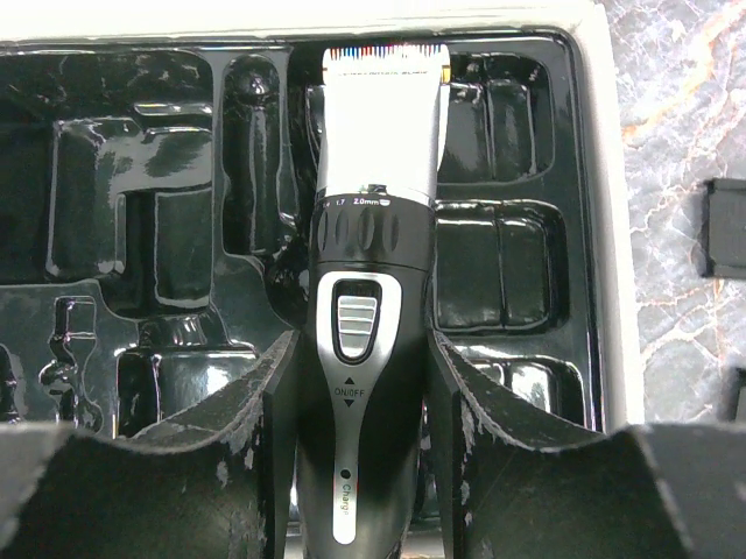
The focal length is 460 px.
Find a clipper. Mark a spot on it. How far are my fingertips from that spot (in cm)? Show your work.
Where the fingertips would meet: at (365, 344), depth ≈ 14.9 cm
Clipper: at (385, 92), depth ≈ 14.4 cm
Ahead = object depth - fingertip depth = 14.4 - 14.9 = -0.5 cm
Right of the fingertips ≈ 0.6 cm
Down from the fingertips ≈ -8.0 cm
Total distance = √(ahead² + right² + down²) = √((-0.5)² + 0.6² + (-8.0)²) = 8.0 cm
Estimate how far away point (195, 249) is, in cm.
20.9
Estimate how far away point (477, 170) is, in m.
0.186
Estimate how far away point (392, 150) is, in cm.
13.8
